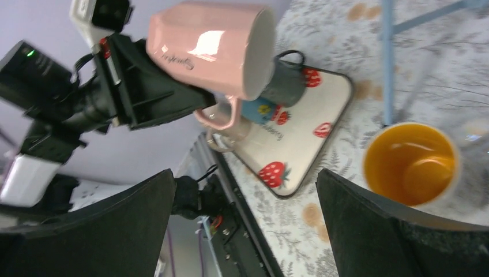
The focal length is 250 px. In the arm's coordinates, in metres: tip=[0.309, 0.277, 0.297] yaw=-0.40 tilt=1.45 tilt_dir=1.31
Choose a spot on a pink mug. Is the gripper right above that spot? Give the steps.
Pink mug: pixel (211, 40)
Going straight down, the gripper lands at: (421, 227)
Offset right in the picture ~ -0.015 m
Offset up in the picture ~ 0.113 m
Picture right, in the arm's axes = (cos(yaw), sin(yaw)) = (cos(-0.40), sin(-0.40)) = (0.921, -0.389)
Picture up, in the arm's axes = (-sin(yaw), cos(yaw)) = (0.389, 0.921)
Move = offset right * picture right + offset up * picture up = -0.015 * (0.921, -0.389) + 0.113 * (0.389, 0.921) = (0.030, 0.110) m
New position = tip + move = (0.309, 0.277) + (0.030, 0.110) = (0.339, 0.387) m
Distance to move = sqrt(0.030**2 + 0.110**2) = 0.114 m
Lined up (within 0.02 m)? 0.114 >= 0.02, so no
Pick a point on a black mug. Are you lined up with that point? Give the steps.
Black mug: pixel (284, 89)
Going straight down, the gripper lands at: (421, 227)
Offset right in the picture ~ -0.147 m
Offset up in the picture ~ 0.288 m
Picture right, in the arm's axes = (cos(yaw), sin(yaw)) = (cos(-0.40), sin(-0.40)) = (0.921, -0.389)
Picture up, in the arm's axes = (-sin(yaw), cos(yaw)) = (0.389, 0.921)
Move = offset right * picture right + offset up * picture up = -0.147 * (0.921, -0.389) + 0.288 * (0.389, 0.921) = (-0.023, 0.322) m
New position = tip + move = (0.309, 0.277) + (-0.023, 0.322) = (0.286, 0.599) m
Distance to move = sqrt((-0.023)**2 + 0.322**2) = 0.323 m
Lined up (within 0.02 m)? 0.323 >= 0.02, so no
